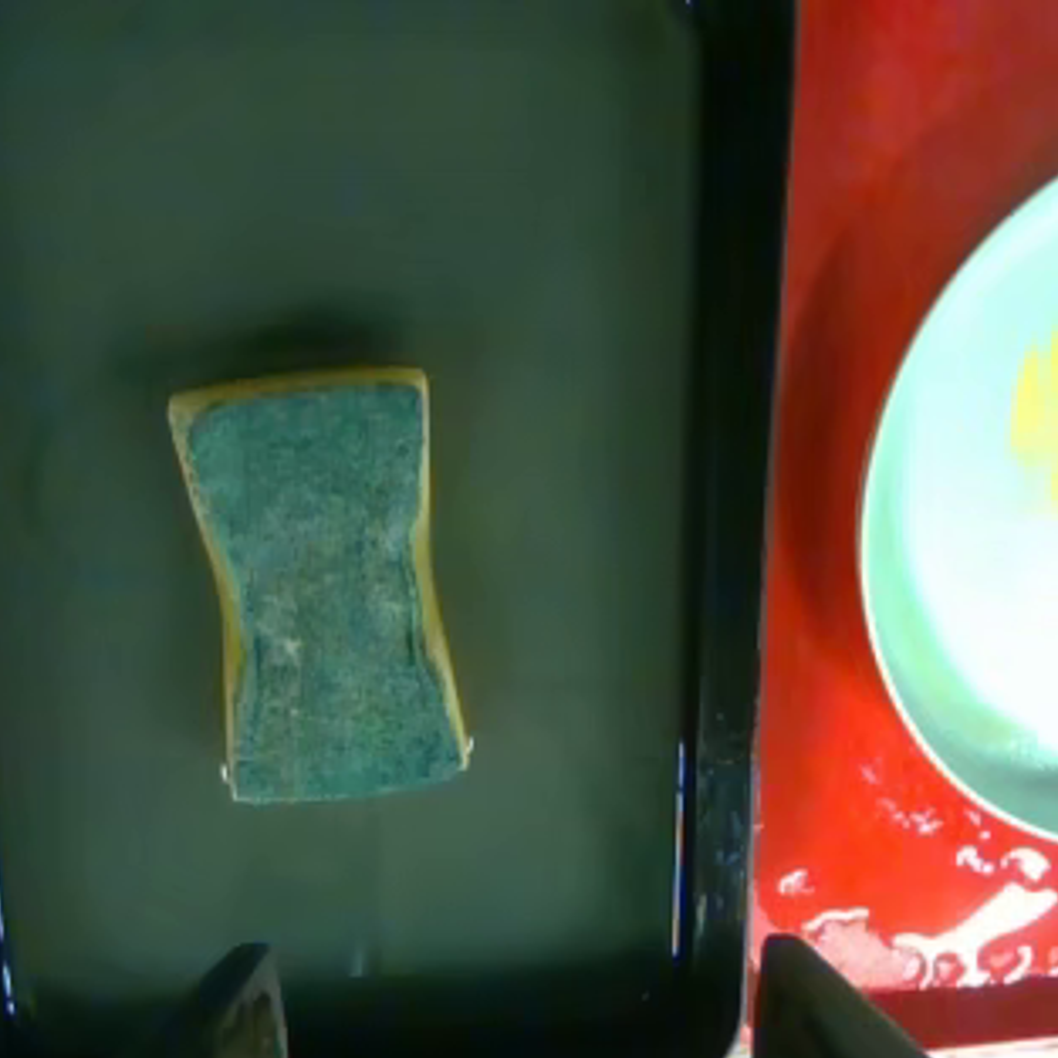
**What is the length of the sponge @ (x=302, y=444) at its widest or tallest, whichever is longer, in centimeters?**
9.3 cm, roughly.

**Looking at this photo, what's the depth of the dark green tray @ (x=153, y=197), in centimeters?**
Its depth is about 23.9 cm.

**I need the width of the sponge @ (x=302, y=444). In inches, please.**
Just about 1.8 in.

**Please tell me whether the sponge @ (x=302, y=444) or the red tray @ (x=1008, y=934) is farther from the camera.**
The red tray is deeper.

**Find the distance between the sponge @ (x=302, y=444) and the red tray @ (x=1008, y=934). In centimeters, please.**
I'd say 24.7 cm.

